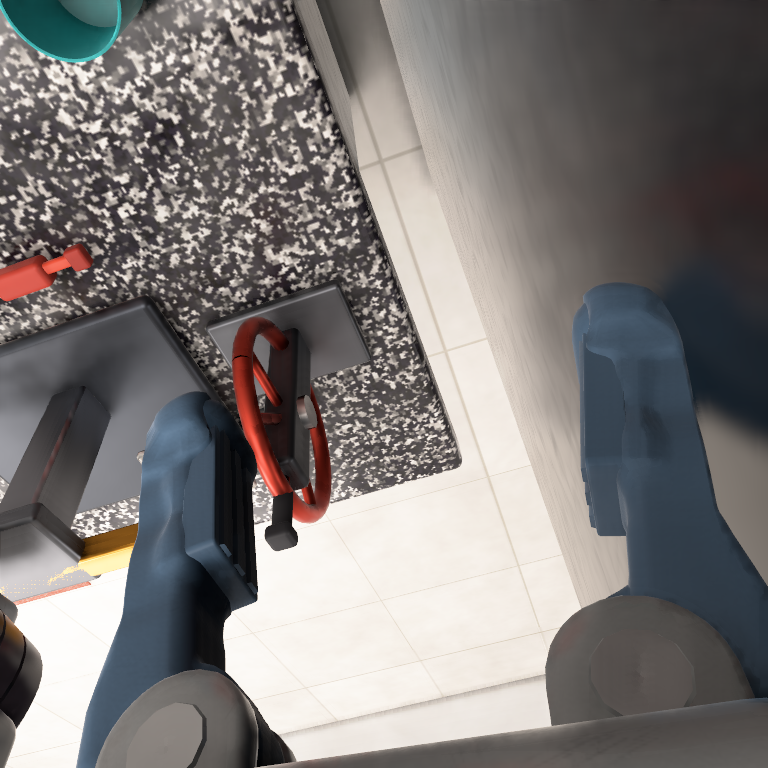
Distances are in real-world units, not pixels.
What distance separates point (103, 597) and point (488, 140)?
106.88 inches

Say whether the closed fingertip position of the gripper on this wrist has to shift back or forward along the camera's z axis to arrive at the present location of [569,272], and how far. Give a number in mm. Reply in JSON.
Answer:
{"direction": "forward", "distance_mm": 50}

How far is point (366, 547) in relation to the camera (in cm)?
244.7

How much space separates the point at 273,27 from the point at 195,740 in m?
0.499

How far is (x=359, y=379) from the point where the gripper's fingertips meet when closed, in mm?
564

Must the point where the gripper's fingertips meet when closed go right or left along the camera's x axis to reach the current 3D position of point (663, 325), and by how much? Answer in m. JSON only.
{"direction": "right", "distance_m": 0.040}

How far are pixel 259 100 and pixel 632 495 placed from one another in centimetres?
49.4

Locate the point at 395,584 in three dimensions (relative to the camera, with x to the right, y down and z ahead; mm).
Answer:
(48, 835, 2630)

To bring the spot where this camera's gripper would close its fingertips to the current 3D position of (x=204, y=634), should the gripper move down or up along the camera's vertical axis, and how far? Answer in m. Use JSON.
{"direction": "down", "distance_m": 0.034}

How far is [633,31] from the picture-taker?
8.2 centimetres

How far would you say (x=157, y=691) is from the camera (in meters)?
0.074

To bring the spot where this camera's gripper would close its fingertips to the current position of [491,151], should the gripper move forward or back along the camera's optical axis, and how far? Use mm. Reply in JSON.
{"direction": "forward", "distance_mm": 136}

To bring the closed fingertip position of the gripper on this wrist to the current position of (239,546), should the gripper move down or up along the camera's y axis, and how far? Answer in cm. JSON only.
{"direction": "down", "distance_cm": 2.5}

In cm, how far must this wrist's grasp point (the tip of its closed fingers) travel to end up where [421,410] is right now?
60.2

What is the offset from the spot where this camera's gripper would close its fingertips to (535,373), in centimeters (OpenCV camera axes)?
(8.4, -0.7, 24.1)

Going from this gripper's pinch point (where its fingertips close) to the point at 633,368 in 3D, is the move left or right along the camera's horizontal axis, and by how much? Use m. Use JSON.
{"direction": "right", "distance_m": 0.034}

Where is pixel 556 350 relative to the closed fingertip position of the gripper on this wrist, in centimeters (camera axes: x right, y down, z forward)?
(6.4, -1.4, 12.4)

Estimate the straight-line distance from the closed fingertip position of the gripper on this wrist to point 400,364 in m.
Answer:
0.555

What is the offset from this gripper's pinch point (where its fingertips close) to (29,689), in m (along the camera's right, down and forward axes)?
(-0.190, 0.160, 0.209)

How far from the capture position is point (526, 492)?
7.576ft
